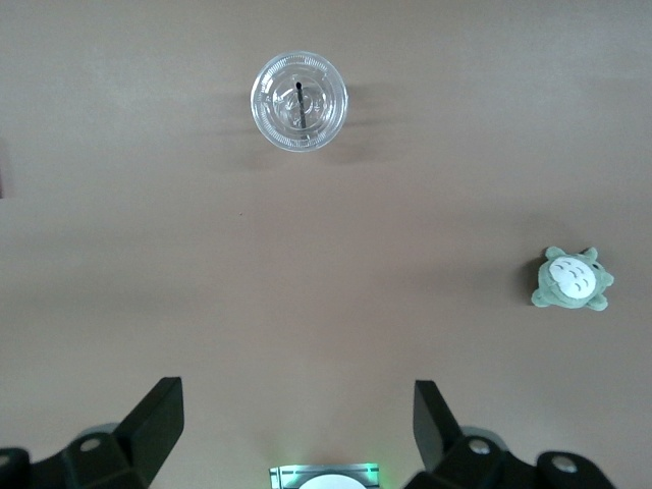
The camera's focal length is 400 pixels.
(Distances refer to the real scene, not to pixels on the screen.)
Prompt: Tell me how far it is between the point at <66, 191> and the point at <439, 116>. No need to be exact.
Response: approx 54cm

Prompt: How far from the camera would you say the point at <515, 167> is? No need to be exact.
Response: 56cm, roughly.

Prompt: the depth at the point at <482, 358>? No need to be exact.
Response: It's roughly 64cm from the lens.

Prompt: Distance of the point at <586, 253> from the lens? No need to be exact.
Response: 58cm, roughly.

